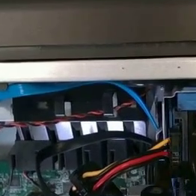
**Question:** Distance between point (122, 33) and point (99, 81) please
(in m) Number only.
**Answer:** 0.03

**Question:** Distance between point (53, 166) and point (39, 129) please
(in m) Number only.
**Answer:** 0.03

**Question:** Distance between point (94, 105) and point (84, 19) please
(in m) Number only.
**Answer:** 0.09

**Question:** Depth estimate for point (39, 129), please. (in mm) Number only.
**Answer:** 248

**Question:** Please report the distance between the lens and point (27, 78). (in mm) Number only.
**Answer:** 166

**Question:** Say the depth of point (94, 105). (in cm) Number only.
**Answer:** 23

